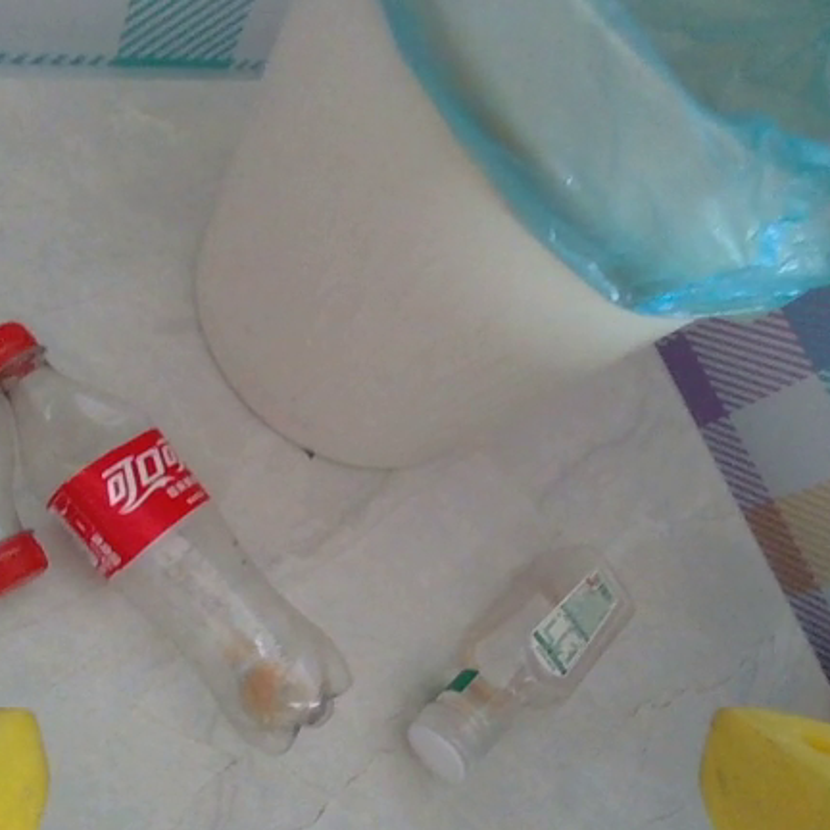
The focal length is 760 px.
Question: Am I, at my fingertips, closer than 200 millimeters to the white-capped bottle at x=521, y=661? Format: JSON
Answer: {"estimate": false}

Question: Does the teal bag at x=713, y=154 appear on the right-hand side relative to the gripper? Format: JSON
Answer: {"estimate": true}

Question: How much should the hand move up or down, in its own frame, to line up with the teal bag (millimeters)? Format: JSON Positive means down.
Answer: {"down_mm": -58}

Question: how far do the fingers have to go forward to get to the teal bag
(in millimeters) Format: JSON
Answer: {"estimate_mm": 158}

